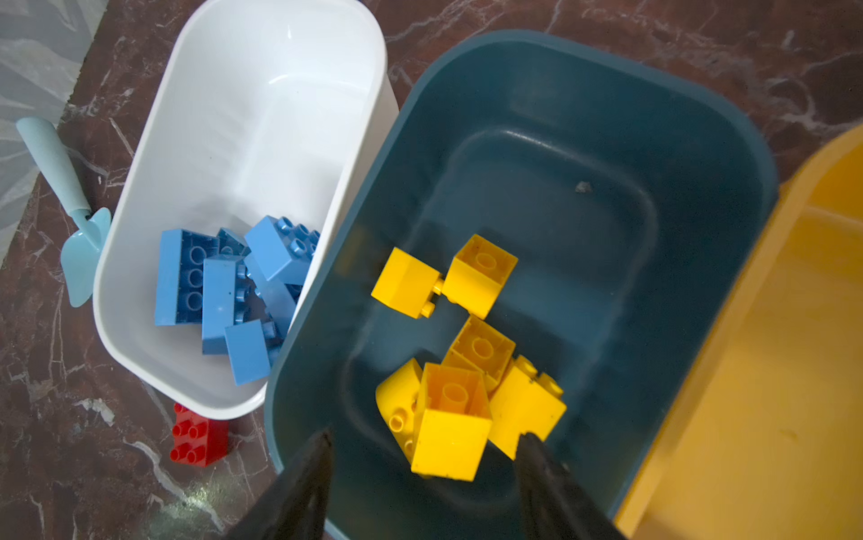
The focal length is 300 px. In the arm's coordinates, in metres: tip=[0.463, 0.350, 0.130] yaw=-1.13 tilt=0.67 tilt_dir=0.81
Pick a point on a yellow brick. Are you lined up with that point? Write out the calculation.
Yellow brick: at (451, 420)
Going straight down, the gripper lands at: (448, 401)
Error right in the picture ≈ 0.001 m
Error up in the picture ≈ -0.008 m
Picture right, in the arm's axes = (cos(yaw), sin(yaw)) = (cos(-1.13), sin(-1.13)) = (0.427, -0.904)
Picture up, in the arm's axes = (-sin(yaw), cos(yaw)) = (0.904, 0.427)
Move = error right × picture right + error up × picture up = 0.001 × (0.427, -0.904) + (-0.008) × (0.904, 0.427) = (-0.007, -0.004) m
Goal = tip + move = (0.463, 0.350) + (-0.007, -0.004) = (0.456, 0.346) m
Distance to move = √((-0.007)² + (-0.004)²) = 0.008 m
Lined up (within 0.02 m)? 0.008 < 0.02, so yes
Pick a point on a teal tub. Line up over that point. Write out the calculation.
Teal tub: at (700, 140)
Going straight down, the gripper lands at: (448, 401)
Error right in the picture ≈ 0.114 m
Error up in the picture ≈ 0.109 m
Picture right, in the arm's axes = (cos(yaw), sin(yaw)) = (cos(-1.13), sin(-1.13)) = (0.427, -0.904)
Picture up, in the arm's axes = (-sin(yaw), cos(yaw)) = (0.904, 0.427)
Move = error right × picture right + error up × picture up = 0.114 × (0.427, -0.904) + 0.109 × (0.904, 0.427) = (0.147, -0.057) m
Goal = tip + move = (0.463, 0.350) + (0.147, -0.057) = (0.610, 0.293) m
Distance to move = √(0.147² + (-0.057)²) = 0.158 m
Lined up before the move (within 0.02 m)? 0.158 ≥ 0.02, so no
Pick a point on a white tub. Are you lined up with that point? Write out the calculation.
White tub: at (261, 93)
Going straight down, the gripper lands at: (448, 401)
Error right in the picture ≈ -0.163 m
Error up in the picture ≈ 0.215 m
Picture right, in the arm's axes = (cos(yaw), sin(yaw)) = (cos(-1.13), sin(-1.13)) = (0.427, -0.904)
Picture up, in the arm's axes = (-sin(yaw), cos(yaw)) = (0.904, 0.427)
Move = error right × picture right + error up × picture up = -0.163 × (0.427, -0.904) + 0.215 × (0.904, 0.427) = (0.125, 0.239) m
Goal = tip + move = (0.463, 0.350) + (0.125, 0.239) = (0.588, 0.589) m
Distance to move = √(0.125² + 0.239²) = 0.270 m
Lined up (within 0.02 m)? 0.270 ≥ 0.02, so no
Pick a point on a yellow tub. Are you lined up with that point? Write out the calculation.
Yellow tub: at (770, 327)
Going straight down, the gripper lands at: (448, 401)
Error right in the picture ≈ 0.164 m
Error up in the picture ≈ 0.031 m
Picture right, in the arm's axes = (cos(yaw), sin(yaw)) = (cos(-1.13), sin(-1.13)) = (0.427, -0.904)
Picture up, in the arm's axes = (-sin(yaw), cos(yaw)) = (0.904, 0.427)
Move = error right × picture right + error up × picture up = 0.164 × (0.427, -0.904) + 0.031 × (0.904, 0.427) = (0.098, -0.135) m
Goal = tip + move = (0.463, 0.350) + (0.098, -0.135) = (0.561, 0.215) m
Distance to move = √(0.098² + (-0.135)²) = 0.167 m
Lined up (within 0.02 m)? 0.167 ≥ 0.02, so no
